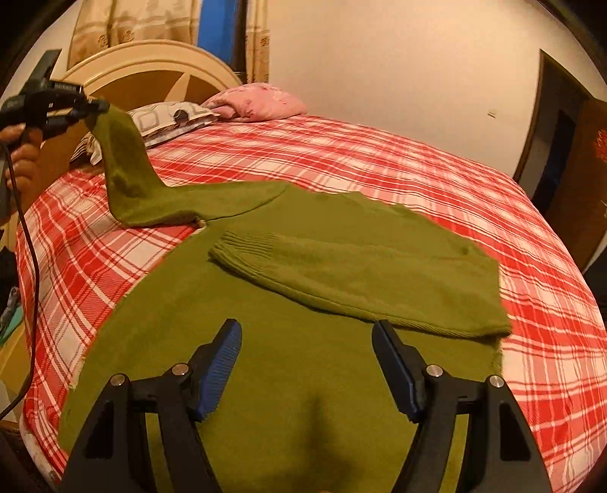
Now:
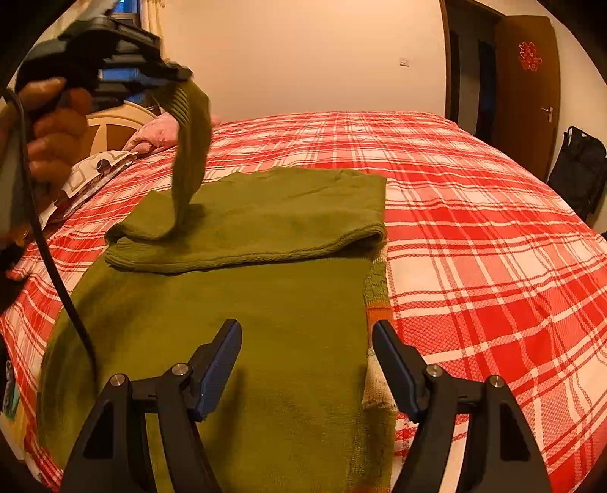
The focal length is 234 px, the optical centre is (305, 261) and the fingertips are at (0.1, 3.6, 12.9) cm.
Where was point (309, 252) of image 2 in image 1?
[459, 332]
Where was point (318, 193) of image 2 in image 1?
[455, 263]
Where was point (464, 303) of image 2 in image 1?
[533, 394]
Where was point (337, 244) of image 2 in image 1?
[482, 332]
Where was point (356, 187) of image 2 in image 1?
[483, 269]
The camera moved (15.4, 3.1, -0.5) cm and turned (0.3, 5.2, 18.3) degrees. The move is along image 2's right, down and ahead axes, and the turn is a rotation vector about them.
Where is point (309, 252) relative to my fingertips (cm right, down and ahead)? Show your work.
Same point in image 1: (459, 332)
Lens distortion: too large to triangulate
Depth by eye ~ 21.5 cm
Right of the camera = (x - centre x) * depth / focal length = (309 - 305) * 21.5 / 234 = 0.4 cm
Down from the camera = (y - centre y) * depth / focal length = (252 - 261) * 21.5 / 234 = -0.8 cm
From the fingertips = (right, down, depth) - fingertips = (0.4, -0.8, 21.5) - (0.1, 3.6, 12.9) = (0.3, -4.4, 8.6) cm
Between the fingers? no
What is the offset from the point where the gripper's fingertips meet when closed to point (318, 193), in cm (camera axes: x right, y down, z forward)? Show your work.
Same point in image 1: (455, 263)
Lens distortion: too large to triangulate
Depth by eye ~ 29.8 cm
Right of the camera ~ 1.7 cm
Down from the camera ~ -8.9 cm
From the fingertips = (right, down, depth) - fingertips = (1.7, -8.9, 29.8) - (0.1, 3.6, 12.9) = (1.6, -12.5, 16.9) cm
Between the fingers? no
